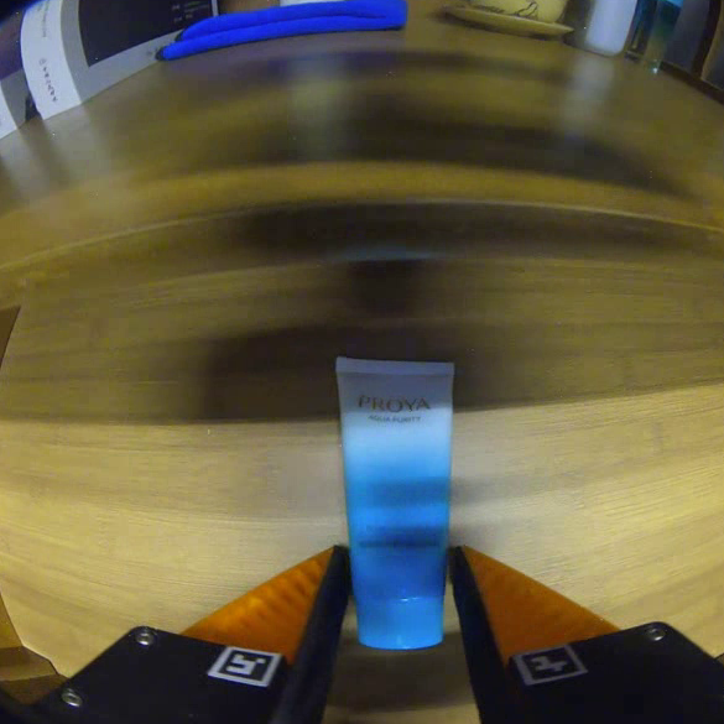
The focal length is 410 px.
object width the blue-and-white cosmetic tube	1.5 inches.
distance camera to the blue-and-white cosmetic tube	5.7 inches.
